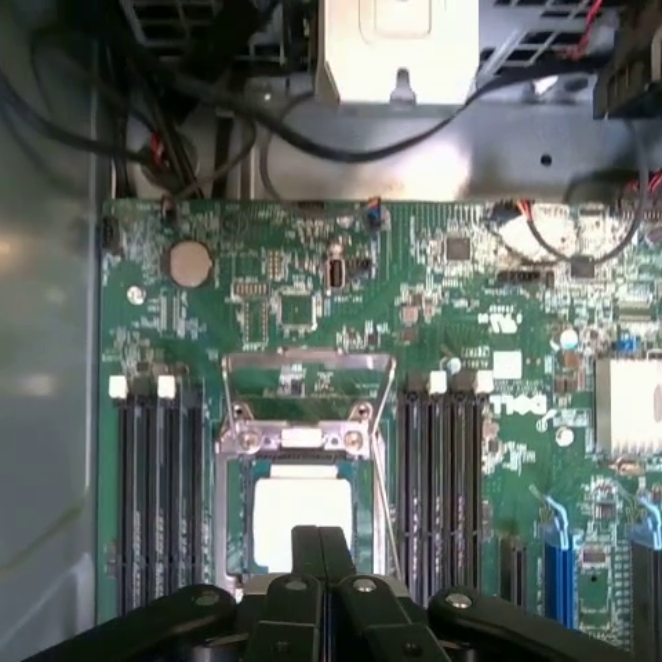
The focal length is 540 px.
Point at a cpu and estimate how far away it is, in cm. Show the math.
Position in the image: (293, 506)
Edge pixels: (253, 524), (352, 524)
Apparent size = 352 − 253 = 99 px
Physical size ≈ 4.4 cm
Depth = focal length × physical size ÷ apparent size = 540 × 4.4 ÷ 99 = 24.0 cm
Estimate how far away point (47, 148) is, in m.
0.193
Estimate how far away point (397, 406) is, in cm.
24.5
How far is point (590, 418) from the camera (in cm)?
24.8
